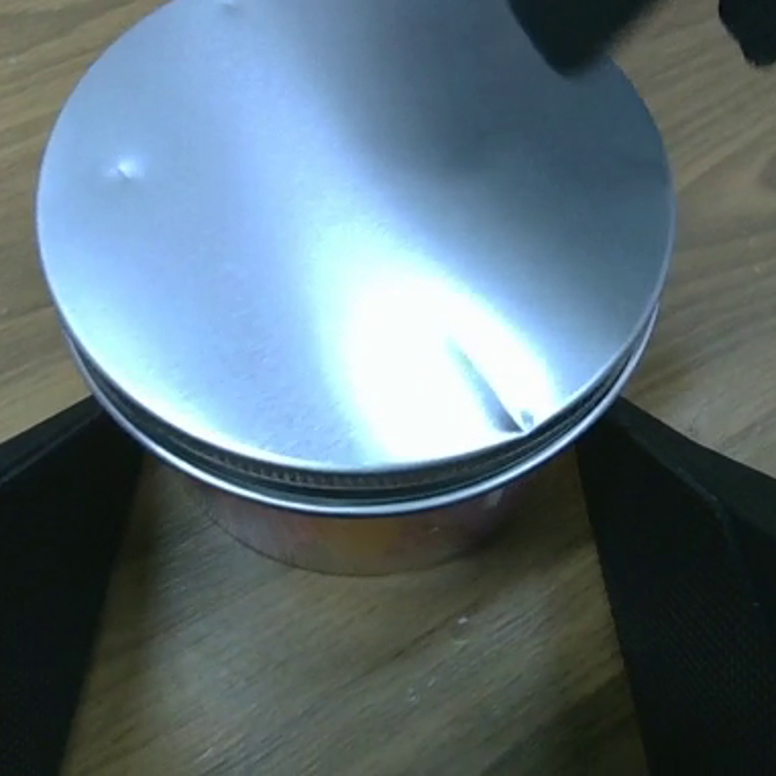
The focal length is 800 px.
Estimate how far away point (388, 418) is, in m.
0.086
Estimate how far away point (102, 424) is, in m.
0.129
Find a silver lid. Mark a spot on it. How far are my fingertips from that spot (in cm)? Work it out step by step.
Where the fingertips would meet: at (354, 403), depth: about 14.9 cm
Silver lid: at (353, 247), depth: about 9.6 cm
Ahead = object depth - fingertip depth = 9.6 - 14.9 = -5.3 cm
Right of the fingertips: about 0.2 cm
Down from the fingertips: about -2.5 cm
Straight-line distance = sqrt(ahead^2 + right^2 + down^2) = sqrt((-5.3)^2 + 0.2^2 + (-2.5)^2) = 5.9 cm
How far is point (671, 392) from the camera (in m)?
0.161
